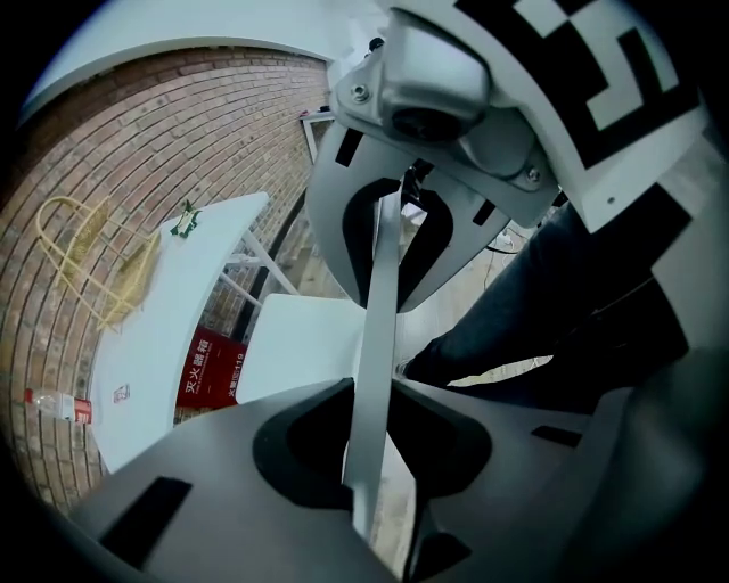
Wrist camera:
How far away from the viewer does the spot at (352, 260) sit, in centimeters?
11.6 cm.
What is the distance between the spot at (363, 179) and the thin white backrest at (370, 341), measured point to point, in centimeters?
8.6 cm.
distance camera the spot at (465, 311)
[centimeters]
97.0 cm.
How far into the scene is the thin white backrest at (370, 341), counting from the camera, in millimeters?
77 mm.
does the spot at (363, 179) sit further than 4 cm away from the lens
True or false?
True.
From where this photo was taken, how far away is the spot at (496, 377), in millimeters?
794 mm.
